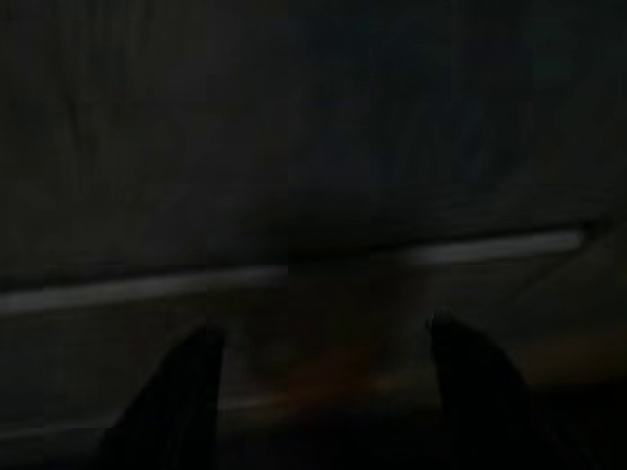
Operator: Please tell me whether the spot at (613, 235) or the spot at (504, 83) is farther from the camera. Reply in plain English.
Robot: The spot at (613, 235) is the more distant one.
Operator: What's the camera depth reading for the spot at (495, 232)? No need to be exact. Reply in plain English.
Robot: About 16cm from the camera.
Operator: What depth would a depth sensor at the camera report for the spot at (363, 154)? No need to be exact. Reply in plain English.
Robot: I'd estimate 11cm.
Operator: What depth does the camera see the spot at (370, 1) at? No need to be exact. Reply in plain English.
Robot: About 8cm.
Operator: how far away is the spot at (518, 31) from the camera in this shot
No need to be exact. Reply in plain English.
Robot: Estimated at 9cm.
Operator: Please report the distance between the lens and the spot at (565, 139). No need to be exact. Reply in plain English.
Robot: I'd say 12cm.
